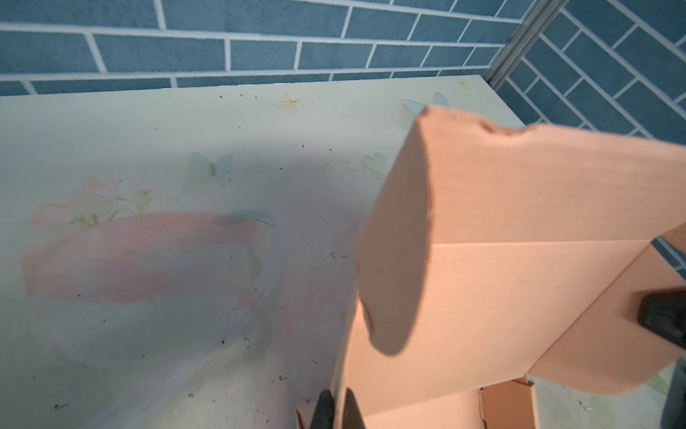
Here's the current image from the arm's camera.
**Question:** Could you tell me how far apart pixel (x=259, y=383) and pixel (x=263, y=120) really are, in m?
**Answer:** 0.263 m

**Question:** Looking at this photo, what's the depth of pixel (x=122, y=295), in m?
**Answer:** 0.191 m

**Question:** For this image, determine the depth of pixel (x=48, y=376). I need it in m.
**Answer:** 0.155 m

